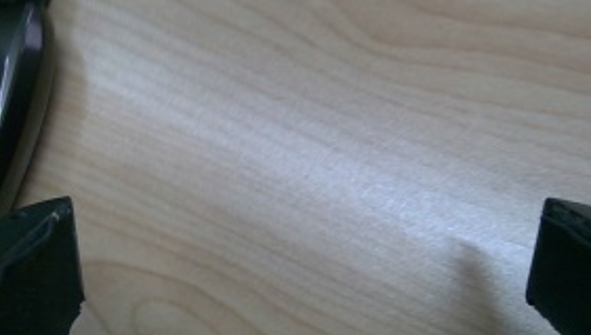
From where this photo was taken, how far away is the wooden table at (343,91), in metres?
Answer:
0.130
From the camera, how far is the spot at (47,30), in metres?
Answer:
0.126
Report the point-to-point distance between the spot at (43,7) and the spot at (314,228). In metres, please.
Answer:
0.108
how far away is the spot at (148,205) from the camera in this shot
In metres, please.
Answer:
0.121
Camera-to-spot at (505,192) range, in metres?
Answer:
0.120
